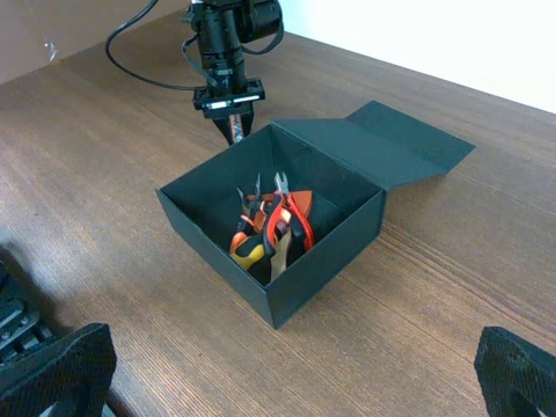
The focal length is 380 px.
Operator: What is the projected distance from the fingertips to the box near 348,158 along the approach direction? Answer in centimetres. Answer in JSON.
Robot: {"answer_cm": 38.1}
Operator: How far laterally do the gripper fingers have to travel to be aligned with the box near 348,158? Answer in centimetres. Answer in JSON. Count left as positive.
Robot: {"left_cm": -6.4}
